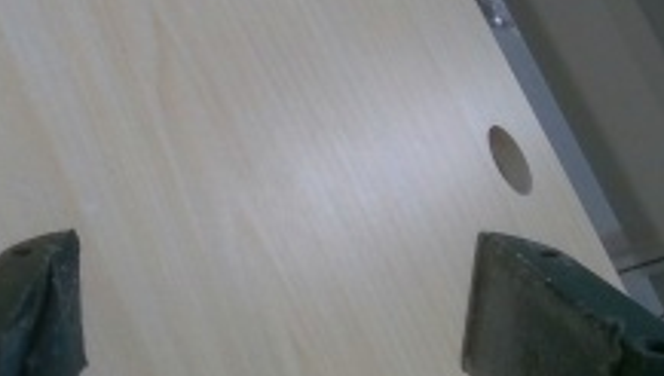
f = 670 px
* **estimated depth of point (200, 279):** 0.22 m
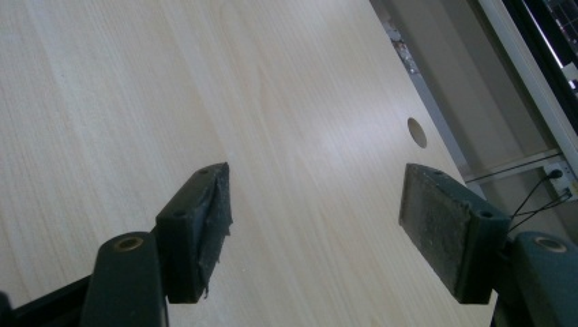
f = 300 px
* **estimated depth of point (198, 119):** 0.21 m
